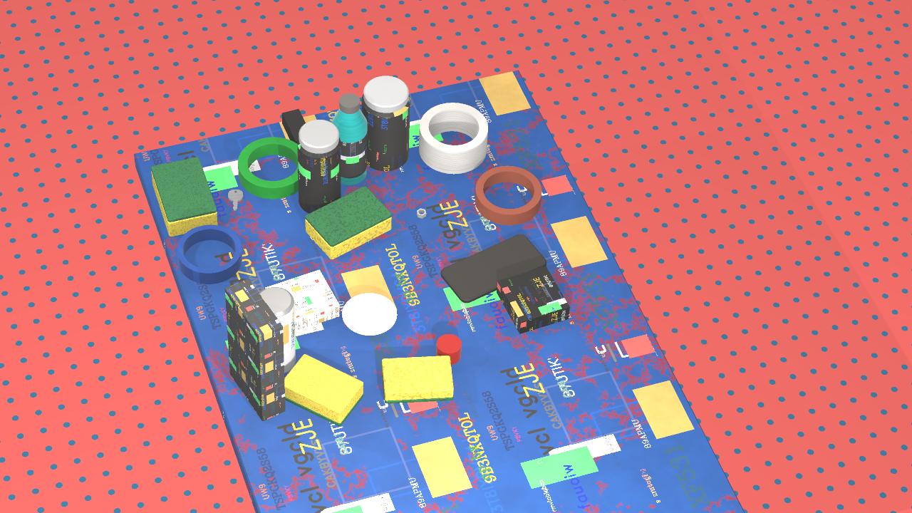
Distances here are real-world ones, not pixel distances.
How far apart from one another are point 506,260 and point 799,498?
2.635 feet

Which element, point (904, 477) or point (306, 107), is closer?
point (904, 477)

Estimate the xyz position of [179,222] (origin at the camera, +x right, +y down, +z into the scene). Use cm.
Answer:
(-40.1, -4.9, 334.4)

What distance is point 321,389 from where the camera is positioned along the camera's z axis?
3149 mm

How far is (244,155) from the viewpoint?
344.2 centimetres

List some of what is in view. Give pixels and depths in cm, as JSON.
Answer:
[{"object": "jar", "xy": [318, 164], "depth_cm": 331.1}]

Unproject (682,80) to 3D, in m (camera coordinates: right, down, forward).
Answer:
(0.440, -0.341, 4.476)

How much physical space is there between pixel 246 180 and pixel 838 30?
63.88 inches

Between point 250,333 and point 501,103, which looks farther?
point 501,103

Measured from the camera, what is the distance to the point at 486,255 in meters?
3.352

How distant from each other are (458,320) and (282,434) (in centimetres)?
31.8

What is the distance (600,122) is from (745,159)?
0.285 metres

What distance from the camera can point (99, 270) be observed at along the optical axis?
4.105m

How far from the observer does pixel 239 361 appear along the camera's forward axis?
3.133 metres

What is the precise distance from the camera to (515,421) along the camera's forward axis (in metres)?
3.166

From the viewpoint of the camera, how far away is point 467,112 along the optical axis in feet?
11.440

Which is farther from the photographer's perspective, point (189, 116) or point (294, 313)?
point (189, 116)

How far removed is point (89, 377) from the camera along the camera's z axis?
12.950 ft
